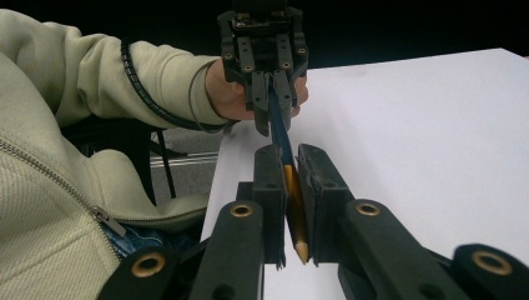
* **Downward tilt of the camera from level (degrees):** 37 deg
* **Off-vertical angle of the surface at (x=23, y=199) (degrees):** 14 deg
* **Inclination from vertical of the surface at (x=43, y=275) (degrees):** 52 deg
